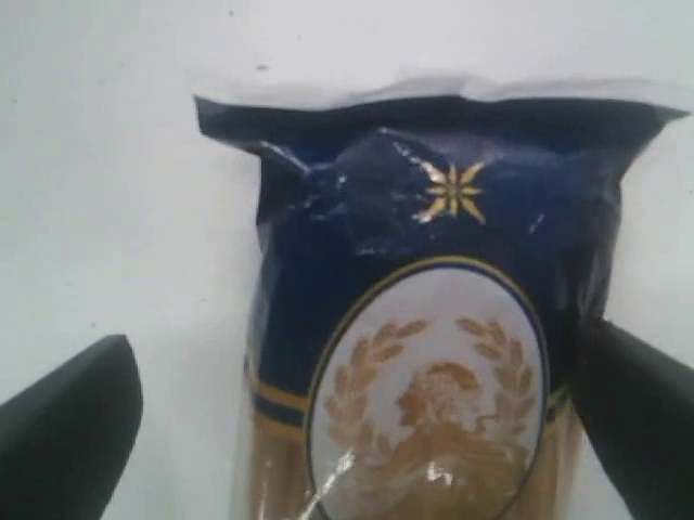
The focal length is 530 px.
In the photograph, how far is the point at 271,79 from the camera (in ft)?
0.408

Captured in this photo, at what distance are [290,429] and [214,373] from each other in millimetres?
36

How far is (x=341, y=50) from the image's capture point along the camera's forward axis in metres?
0.124

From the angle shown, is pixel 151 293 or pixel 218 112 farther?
pixel 151 293

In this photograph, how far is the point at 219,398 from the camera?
139 millimetres

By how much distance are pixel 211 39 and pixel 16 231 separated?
6.6 centimetres

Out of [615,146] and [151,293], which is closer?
[615,146]

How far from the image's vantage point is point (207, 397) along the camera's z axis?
5.45 inches

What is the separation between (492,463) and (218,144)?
0.093 meters

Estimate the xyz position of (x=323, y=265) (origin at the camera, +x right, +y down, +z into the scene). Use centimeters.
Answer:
(-0.6, 0.4, 10.3)

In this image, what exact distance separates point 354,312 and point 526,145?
0.046 meters

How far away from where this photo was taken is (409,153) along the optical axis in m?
0.102

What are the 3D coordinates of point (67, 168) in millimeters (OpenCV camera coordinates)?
(-68, -18, 128)

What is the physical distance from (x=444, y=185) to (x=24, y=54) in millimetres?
101

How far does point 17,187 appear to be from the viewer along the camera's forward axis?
129 mm

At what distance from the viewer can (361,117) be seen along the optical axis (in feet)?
0.330

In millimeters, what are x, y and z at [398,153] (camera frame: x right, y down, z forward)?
(8, -17, 101)

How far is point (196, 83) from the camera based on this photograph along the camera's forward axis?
0.408 feet

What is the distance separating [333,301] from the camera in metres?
0.104

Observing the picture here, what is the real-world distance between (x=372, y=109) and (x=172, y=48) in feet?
0.178
